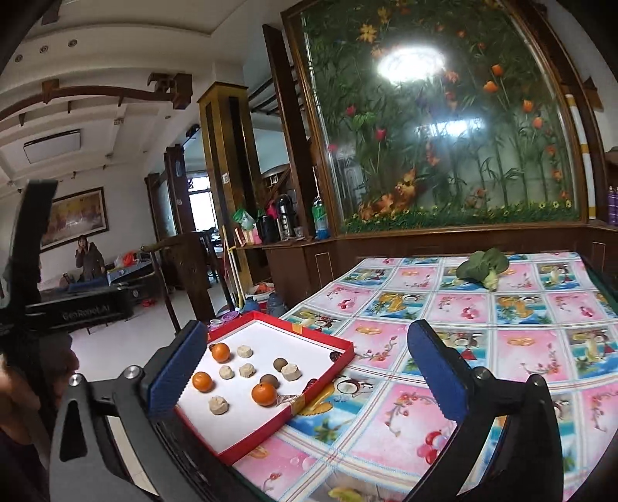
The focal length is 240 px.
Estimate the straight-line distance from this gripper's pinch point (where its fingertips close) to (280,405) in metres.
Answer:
0.22

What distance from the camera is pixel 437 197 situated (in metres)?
1.28

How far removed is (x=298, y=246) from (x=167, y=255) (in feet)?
11.04

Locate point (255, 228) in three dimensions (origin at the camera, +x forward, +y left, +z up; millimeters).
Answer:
(2048, 441, 231)

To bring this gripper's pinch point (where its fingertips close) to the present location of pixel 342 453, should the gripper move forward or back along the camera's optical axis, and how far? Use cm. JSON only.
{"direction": "forward", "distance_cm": 5.6}

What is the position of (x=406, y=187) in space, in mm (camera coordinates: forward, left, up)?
(1357, -625, 419)

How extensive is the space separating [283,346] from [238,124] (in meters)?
2.49

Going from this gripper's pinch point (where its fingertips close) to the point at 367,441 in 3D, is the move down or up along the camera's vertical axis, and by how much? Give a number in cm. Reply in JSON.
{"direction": "down", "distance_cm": 16.8}

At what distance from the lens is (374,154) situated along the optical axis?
1.44 metres

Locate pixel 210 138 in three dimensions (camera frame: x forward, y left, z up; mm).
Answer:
(2228, 1048, 1267)

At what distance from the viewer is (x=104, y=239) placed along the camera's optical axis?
3.52 metres

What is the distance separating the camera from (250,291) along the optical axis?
86.65 inches

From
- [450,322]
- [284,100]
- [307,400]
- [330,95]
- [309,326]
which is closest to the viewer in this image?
[307,400]

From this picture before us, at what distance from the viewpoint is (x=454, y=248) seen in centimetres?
120.8

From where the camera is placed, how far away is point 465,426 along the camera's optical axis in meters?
0.04

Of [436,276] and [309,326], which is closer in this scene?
[309,326]

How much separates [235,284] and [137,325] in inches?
67.12

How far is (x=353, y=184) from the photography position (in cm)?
161.4

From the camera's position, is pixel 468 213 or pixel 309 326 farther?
pixel 468 213

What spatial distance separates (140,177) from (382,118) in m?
5.05

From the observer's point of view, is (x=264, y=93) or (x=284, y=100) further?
(x=264, y=93)

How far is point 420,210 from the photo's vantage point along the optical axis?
138.1 cm

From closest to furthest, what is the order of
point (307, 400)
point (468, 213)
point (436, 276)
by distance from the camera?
point (307, 400)
point (436, 276)
point (468, 213)

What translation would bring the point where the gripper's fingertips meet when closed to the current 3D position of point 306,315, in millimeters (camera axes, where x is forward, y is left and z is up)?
(404, 1, -103)

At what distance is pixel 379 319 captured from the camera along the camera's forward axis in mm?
461

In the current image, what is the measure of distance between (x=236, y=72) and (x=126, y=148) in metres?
2.76

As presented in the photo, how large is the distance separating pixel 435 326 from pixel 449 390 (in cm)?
37.2
